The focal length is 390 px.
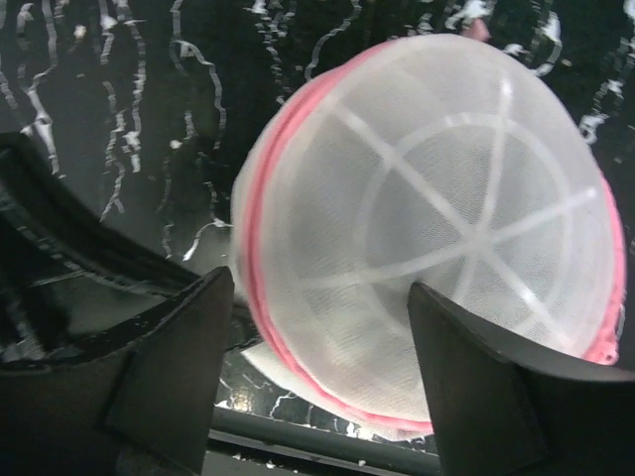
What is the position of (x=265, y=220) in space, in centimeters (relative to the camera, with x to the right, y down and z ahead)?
(-2.1, -0.8, 14.7)

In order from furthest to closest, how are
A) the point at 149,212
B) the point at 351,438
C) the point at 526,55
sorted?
the point at 351,438 > the point at 149,212 > the point at 526,55

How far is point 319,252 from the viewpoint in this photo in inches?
5.80

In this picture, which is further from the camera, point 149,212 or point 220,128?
point 149,212

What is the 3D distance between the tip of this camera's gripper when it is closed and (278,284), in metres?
0.015

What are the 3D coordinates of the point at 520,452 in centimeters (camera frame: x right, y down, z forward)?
(3.6, 3.8, 6.9)

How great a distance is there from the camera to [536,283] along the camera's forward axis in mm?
154

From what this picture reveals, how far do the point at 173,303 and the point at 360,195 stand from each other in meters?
0.075

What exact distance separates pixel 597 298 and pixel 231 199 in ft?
0.672

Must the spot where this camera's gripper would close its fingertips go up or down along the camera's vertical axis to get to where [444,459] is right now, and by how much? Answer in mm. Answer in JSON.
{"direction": "down", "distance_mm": 40}

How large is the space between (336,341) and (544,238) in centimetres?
9.1

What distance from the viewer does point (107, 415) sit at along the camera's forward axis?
0.220 ft

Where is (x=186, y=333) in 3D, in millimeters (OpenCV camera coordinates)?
(-37, 25, 105)

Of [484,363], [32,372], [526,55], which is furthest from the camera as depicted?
[526,55]

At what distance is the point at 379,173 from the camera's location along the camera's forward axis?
0.144 meters

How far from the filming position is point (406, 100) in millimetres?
142

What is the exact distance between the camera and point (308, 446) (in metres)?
0.307

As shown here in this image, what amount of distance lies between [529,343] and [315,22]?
8.07 inches

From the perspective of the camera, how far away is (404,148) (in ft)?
0.469

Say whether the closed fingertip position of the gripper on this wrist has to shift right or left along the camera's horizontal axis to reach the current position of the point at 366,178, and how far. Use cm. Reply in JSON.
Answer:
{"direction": "right", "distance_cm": 1.8}

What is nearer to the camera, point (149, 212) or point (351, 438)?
point (149, 212)

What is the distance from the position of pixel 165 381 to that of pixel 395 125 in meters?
0.111

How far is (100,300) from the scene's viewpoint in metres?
0.128

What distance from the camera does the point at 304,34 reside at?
22.2 centimetres

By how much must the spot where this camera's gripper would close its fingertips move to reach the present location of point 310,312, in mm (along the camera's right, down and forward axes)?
(-3, 8, 2)

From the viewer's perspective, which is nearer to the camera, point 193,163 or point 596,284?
point 596,284

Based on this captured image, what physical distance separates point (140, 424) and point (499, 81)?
15.2 centimetres
